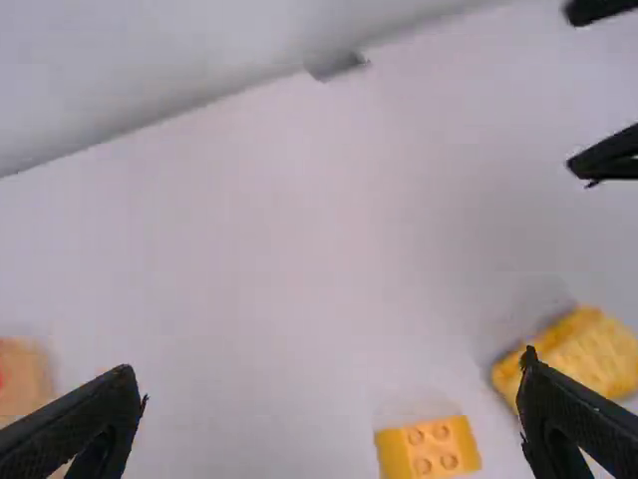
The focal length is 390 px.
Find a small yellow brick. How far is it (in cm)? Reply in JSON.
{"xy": [428, 449], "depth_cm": 23.7}
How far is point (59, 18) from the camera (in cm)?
32.3
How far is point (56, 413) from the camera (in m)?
0.069
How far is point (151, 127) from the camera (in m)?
0.411
